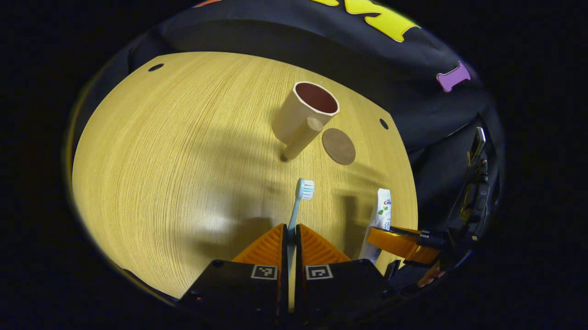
I want to know how far point (326, 74) is from the camera.
A) 37.2 centimeters
B) 59.0 centimeters
A) 37.2 centimeters
Next: point (279, 57) or point (224, 188), which is closer to the camera?
A) point (279, 57)
B) point (224, 188)
B) point (224, 188)
How long would a straight line from point (274, 267) to point (245, 178) be?
A) 15.2 centimeters
B) 26.7 centimeters
A) 15.2 centimeters
depth of point (245, 178)
A) 9.2 centimeters
B) 19.8 centimeters
B) 19.8 centimeters
